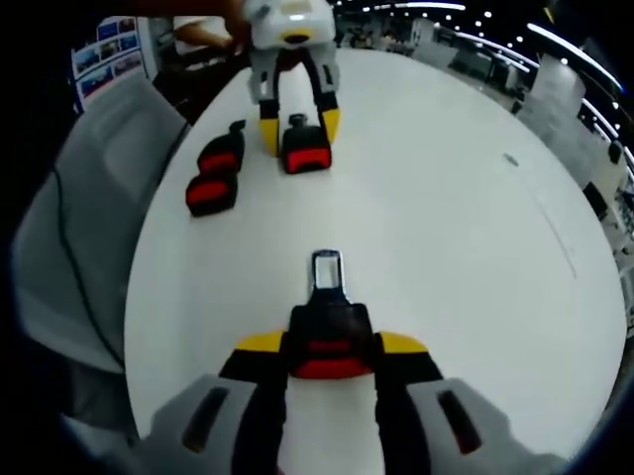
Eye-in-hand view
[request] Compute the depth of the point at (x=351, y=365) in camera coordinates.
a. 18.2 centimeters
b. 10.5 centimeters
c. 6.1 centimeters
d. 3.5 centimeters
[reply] b
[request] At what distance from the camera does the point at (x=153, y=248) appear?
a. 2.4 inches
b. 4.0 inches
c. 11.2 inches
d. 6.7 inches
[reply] d
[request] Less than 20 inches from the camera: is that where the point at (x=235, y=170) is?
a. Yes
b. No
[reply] a
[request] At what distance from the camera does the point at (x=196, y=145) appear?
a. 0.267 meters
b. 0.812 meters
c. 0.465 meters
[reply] a
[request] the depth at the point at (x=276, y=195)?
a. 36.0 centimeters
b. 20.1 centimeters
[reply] b
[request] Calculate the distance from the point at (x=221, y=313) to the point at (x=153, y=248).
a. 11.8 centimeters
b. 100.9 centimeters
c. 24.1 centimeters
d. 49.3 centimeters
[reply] a
